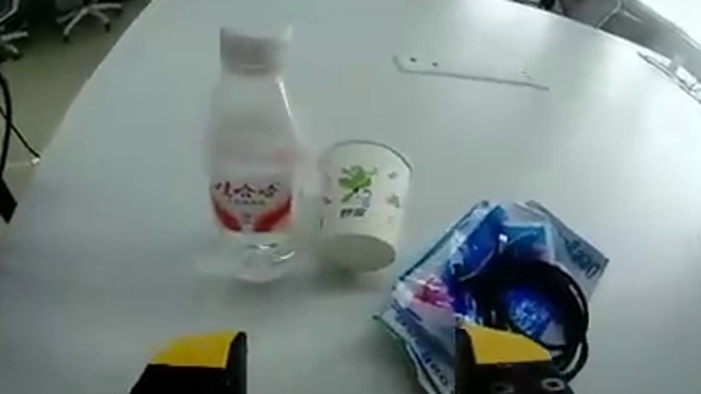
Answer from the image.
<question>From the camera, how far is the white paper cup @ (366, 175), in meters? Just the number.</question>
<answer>0.257</answer>
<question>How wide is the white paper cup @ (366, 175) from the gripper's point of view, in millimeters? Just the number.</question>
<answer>58</answer>
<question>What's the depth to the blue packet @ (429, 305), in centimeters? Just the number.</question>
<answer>22.3</answer>
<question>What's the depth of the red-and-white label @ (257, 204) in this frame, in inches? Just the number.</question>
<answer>7.3</answer>
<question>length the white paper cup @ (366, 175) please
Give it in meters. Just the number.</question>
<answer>0.095</answer>
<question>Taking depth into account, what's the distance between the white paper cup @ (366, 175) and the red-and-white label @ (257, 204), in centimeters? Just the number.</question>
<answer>9.4</answer>
